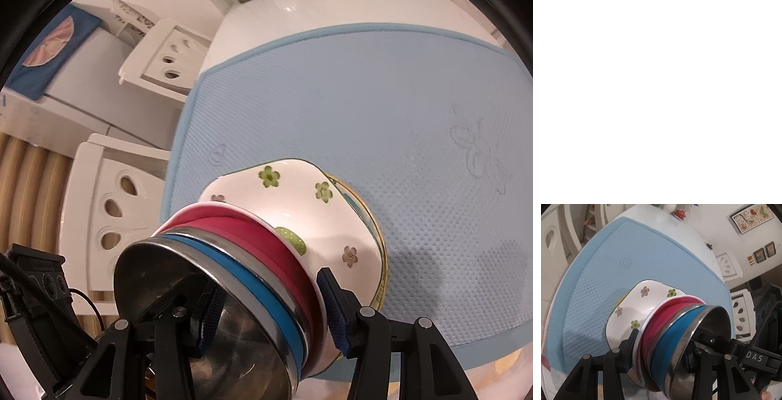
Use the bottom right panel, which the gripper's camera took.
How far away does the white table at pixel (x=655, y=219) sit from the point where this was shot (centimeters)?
It's 41.1 cm away.
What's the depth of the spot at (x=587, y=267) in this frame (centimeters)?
The camera is 15.6 cm from the spot at (x=587, y=267).
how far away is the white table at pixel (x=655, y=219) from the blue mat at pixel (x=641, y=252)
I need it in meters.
Best guess: 0.348 m.
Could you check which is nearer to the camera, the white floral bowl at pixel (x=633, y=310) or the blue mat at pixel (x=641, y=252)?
The white floral bowl, it seems.
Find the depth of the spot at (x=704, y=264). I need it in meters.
Around 0.465 m.
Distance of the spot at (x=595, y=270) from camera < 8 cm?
Nope.
